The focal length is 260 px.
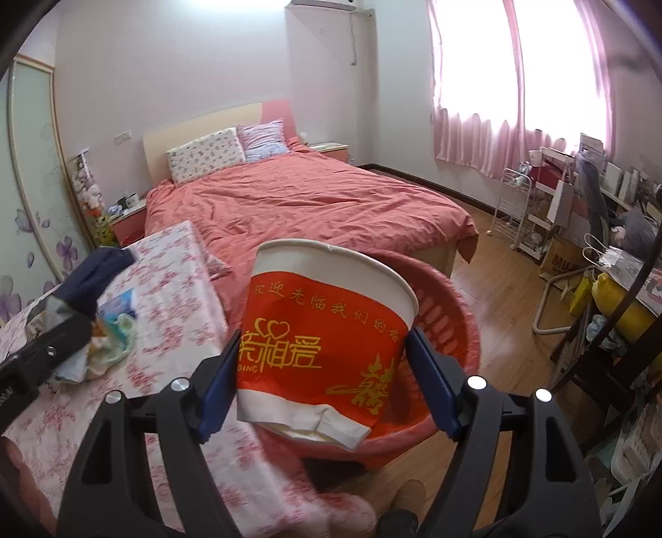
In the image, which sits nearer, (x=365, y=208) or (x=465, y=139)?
(x=365, y=208)

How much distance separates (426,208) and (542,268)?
1.062 meters

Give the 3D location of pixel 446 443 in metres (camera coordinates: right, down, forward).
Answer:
(0.418, 0.616, 0.683)

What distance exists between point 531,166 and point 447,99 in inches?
44.98

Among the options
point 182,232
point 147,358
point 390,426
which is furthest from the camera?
point 182,232

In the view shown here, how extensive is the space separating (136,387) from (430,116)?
2.882 metres

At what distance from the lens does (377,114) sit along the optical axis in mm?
2704

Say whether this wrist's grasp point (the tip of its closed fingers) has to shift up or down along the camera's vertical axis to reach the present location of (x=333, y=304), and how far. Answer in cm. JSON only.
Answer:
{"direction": "up", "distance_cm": 2.2}

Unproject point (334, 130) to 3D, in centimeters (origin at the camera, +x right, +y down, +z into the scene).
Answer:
(5.4, -163.5, 265.8)

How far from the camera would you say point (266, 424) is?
81 millimetres

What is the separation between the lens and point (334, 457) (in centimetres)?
16.2

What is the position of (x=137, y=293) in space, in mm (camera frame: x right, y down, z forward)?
(-301, 36, 314)

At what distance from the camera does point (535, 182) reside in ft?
4.015

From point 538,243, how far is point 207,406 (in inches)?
82.23

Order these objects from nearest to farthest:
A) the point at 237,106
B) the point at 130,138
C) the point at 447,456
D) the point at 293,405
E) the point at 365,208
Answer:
the point at 293,405
the point at 447,456
the point at 365,208
the point at 130,138
the point at 237,106

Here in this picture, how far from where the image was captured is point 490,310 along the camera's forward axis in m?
1.151

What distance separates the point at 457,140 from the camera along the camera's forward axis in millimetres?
1979

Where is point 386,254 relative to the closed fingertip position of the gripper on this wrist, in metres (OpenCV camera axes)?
(0.079, -0.059, 0.220)

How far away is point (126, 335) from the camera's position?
232 millimetres

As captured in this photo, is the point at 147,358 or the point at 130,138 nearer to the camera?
the point at 147,358

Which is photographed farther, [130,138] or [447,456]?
[130,138]

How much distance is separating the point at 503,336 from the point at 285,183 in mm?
1492

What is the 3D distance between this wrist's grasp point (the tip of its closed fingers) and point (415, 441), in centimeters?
12.5

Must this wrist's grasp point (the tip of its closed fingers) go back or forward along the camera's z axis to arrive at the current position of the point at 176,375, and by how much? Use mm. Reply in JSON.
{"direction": "forward", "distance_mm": 77}

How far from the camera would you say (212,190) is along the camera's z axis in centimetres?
153.1

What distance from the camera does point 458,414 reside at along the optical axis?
6.3cm

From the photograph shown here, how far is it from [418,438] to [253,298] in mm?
169
